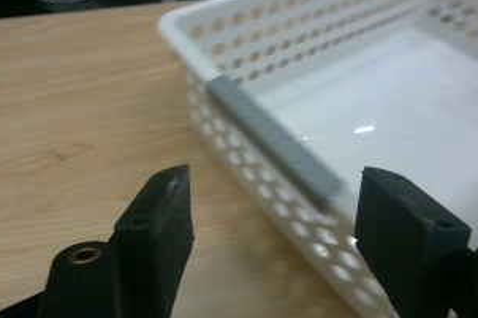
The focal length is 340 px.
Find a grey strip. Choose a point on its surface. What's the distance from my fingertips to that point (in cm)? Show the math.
Where the fingertips would meet: pixel (273, 204), depth ≈ 11.4 cm
Grey strip: pixel (276, 141), depth ≈ 14.8 cm
Forward = object depth − fingertip depth = 14.8 − 11.4 = 3.4 cm
Right of the fingertips ≈ 0.4 cm
Down from the fingertips ≈ -2.5 cm
Straight-line distance = √(forward² + right² + down²) = √(3.4² + 0.4² + (-2.5)²) = 4.2 cm
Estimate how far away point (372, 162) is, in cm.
23.9
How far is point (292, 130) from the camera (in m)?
0.254
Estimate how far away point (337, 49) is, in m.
0.305
